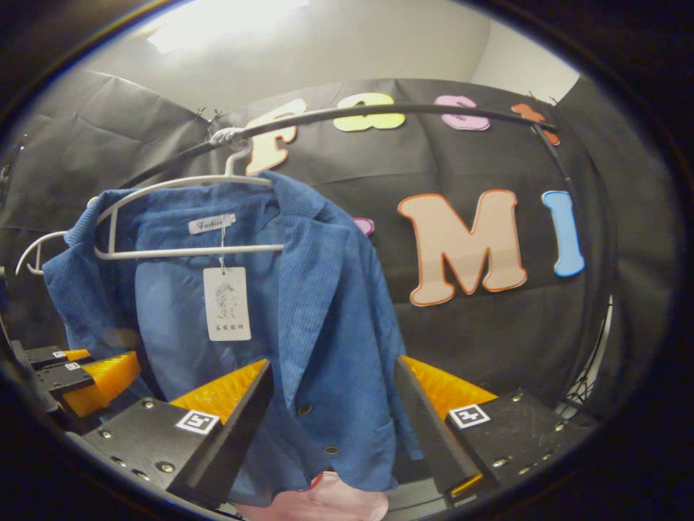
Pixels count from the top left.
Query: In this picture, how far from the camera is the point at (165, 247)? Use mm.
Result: 191
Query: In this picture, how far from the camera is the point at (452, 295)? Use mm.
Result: 552
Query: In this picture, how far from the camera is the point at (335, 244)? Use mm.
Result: 244
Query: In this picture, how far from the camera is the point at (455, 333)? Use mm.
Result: 544
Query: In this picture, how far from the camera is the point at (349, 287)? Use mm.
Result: 260
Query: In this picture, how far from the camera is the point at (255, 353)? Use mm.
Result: 234
